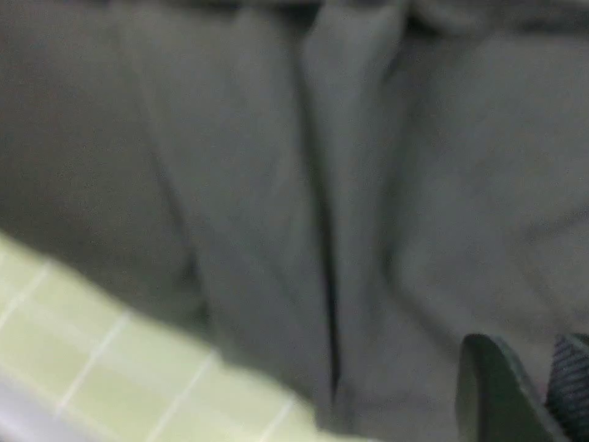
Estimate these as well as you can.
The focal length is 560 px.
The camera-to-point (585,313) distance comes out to 30.8 cm.
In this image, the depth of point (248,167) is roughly 31.0 cm.
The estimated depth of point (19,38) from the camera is 31.2 cm.
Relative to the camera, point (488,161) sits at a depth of 31.5 cm.
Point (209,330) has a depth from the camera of 30.3 cm.
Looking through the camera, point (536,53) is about 32.2 cm away.
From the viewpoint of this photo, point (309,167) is 31.1 cm away.
